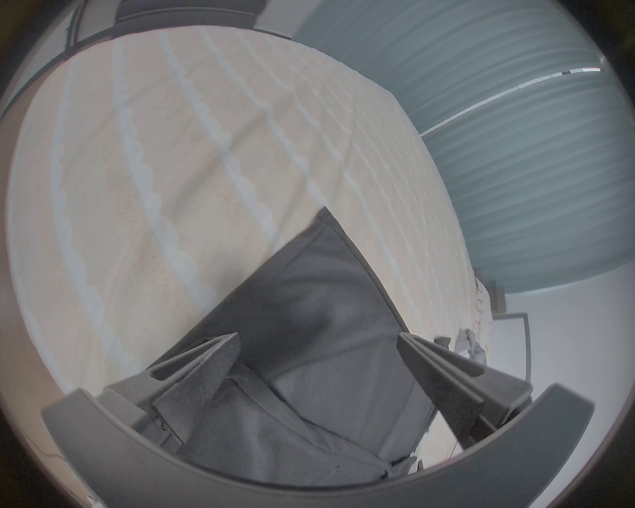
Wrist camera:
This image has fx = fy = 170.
<question>How much further from the camera does the spot at pixel (462, 175) appear to be than the spot at pixel (208, 192)?
A) 89.6 centimetres B) 141.3 centimetres</question>
<answer>A)</answer>
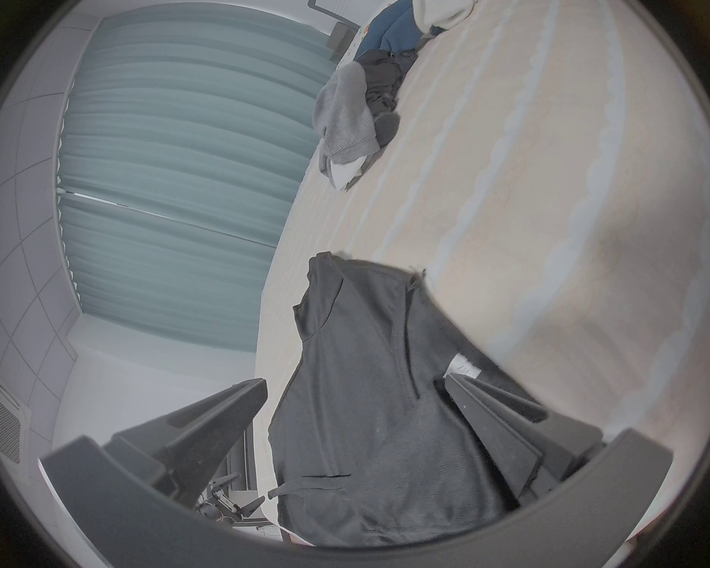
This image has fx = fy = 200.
<question>How much further from the camera does the spot at pixel (231, 141) appear to be than the spot at pixel (381, 372)?
A) 89.0 centimetres B) 135.4 centimetres</question>
<answer>A)</answer>
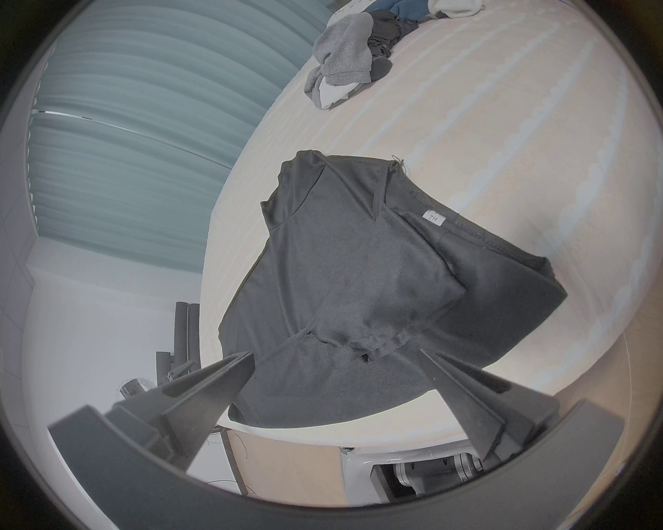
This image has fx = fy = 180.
<question>How much further from the camera does the spot at pixel (245, 287) appear to be than the spot at pixel (430, 273)?
A) 82.5 centimetres B) 26.6 centimetres C) 56.6 centimetres D) 38.8 centimetres</question>
<answer>B)</answer>
